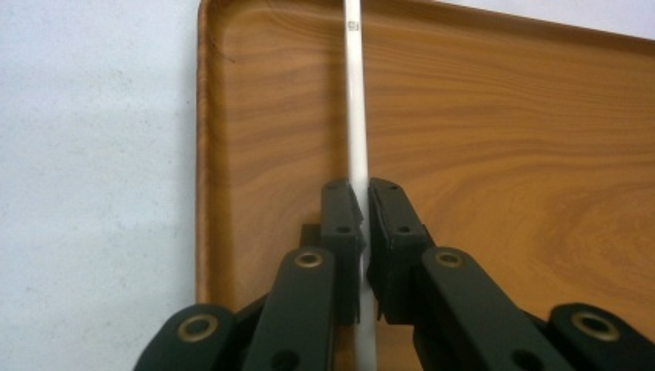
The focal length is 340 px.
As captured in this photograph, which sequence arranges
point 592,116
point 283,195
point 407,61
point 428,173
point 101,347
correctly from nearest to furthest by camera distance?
point 101,347, point 283,195, point 428,173, point 407,61, point 592,116

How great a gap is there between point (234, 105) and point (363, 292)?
0.082m

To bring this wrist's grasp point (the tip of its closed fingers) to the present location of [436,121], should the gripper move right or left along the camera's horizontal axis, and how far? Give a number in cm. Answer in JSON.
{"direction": "right", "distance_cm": 4.0}

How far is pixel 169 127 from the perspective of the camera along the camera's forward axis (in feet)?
0.386

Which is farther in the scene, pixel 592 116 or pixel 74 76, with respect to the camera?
pixel 592 116

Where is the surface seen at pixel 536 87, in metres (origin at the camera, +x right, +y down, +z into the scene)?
(0.118, -0.056, 0.188)

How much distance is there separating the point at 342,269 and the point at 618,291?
0.136 meters

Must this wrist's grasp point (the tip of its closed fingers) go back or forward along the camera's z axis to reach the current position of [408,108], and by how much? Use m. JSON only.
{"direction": "forward", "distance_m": 0.037}

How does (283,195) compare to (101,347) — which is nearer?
(101,347)

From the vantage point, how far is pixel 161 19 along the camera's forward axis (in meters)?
0.139

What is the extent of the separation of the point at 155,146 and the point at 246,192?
0.035m

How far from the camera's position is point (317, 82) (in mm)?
142

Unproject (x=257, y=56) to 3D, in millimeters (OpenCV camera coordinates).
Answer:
(-29, -54, 139)

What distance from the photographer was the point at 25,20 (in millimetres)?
122

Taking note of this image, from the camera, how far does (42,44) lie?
12.0 centimetres

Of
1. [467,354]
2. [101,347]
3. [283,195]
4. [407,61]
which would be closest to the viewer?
[467,354]

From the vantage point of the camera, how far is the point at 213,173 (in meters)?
0.108

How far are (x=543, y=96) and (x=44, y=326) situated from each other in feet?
0.764

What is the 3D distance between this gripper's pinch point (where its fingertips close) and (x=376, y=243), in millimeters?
32

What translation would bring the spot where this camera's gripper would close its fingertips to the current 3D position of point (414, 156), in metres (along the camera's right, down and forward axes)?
(0.026, -0.019, 0.025)

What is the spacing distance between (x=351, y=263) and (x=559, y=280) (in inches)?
4.18

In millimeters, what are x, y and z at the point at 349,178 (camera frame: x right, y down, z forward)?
(7, -2, 107)

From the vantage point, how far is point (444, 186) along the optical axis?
0.137m

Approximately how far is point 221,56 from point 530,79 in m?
0.168

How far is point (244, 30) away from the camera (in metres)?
0.144

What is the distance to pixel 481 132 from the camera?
0.516ft

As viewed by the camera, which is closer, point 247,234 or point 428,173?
point 247,234
